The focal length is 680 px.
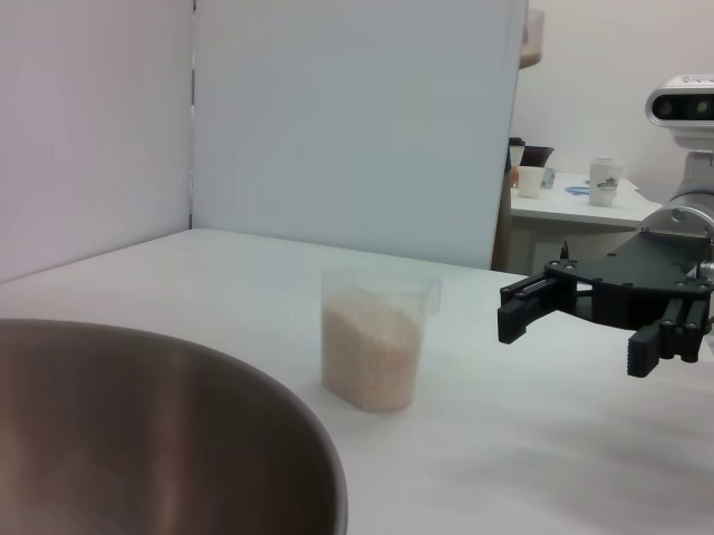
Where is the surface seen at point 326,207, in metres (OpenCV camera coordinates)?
(-0.029, -0.079, 0.855)

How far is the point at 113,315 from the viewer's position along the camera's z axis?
1.806ft

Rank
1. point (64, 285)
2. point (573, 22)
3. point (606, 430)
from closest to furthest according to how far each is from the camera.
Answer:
point (606, 430), point (64, 285), point (573, 22)

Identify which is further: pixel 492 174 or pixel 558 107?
pixel 558 107

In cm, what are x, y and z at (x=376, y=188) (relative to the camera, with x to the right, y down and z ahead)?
(3.3, -10.0, 82.9)

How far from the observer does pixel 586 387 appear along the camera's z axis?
1.598ft

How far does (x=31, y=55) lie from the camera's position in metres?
0.60

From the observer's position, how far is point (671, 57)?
220.9 cm

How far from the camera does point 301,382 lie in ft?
1.49

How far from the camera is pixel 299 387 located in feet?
1.46

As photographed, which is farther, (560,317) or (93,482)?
(560,317)

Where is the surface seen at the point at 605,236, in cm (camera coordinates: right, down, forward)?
(62.9, -8.2, 168.3)

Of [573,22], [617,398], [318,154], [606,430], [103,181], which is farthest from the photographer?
[573,22]

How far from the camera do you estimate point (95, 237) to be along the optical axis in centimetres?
72.6

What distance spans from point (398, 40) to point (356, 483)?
57.2 cm

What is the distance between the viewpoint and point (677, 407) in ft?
1.53

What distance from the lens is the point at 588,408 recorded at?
0.45 meters

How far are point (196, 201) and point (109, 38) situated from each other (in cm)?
25.6

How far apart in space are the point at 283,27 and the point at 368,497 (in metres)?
0.63

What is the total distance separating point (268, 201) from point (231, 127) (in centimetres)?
10.3

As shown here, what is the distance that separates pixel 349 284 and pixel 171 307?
0.730 feet

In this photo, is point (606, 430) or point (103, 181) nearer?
point (606, 430)

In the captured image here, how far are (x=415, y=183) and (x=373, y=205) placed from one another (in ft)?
0.20
